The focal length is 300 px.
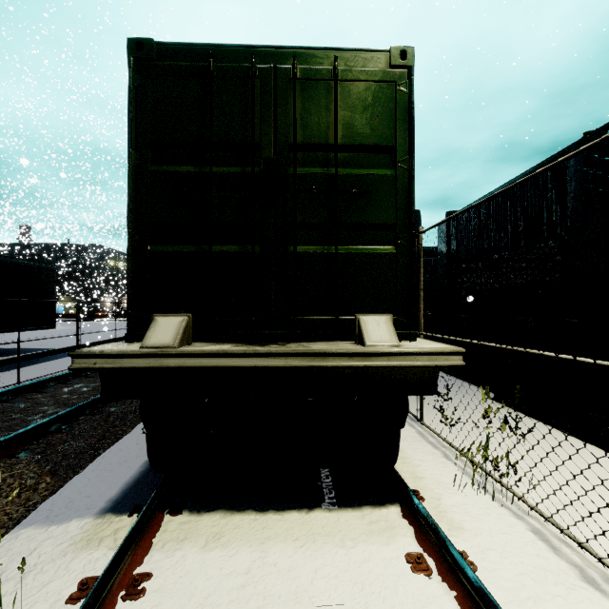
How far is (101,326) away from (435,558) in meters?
40.5

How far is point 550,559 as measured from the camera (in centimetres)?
213

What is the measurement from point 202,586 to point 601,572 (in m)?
2.69

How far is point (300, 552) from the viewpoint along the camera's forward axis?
7.06 feet

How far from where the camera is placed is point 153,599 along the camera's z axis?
69.6 inches

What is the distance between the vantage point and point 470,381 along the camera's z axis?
777cm

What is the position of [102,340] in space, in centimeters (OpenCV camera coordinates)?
(-1142, 202, 1720)

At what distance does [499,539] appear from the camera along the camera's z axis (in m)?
2.28

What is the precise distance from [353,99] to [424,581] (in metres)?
3.71

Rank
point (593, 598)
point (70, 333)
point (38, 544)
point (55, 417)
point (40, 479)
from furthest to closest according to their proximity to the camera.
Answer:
point (70, 333) > point (55, 417) > point (40, 479) > point (38, 544) > point (593, 598)

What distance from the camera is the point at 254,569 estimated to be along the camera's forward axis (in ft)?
6.60

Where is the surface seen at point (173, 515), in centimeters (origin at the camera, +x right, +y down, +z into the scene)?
(-107, 172, 249)

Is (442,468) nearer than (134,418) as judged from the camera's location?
Yes

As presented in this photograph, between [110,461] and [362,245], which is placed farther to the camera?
[110,461]

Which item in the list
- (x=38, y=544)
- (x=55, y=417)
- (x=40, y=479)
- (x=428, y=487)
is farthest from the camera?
(x=55, y=417)

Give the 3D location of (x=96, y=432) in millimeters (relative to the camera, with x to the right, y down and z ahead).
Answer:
(-3006, 1850, 4402)

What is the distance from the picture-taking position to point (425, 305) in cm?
1269

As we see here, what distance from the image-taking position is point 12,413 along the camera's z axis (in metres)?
5.15

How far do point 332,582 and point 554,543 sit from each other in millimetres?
1781

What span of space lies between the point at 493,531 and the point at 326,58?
4194mm

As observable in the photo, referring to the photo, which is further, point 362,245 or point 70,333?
point 70,333

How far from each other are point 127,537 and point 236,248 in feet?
7.38

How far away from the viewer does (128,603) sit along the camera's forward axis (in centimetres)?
176
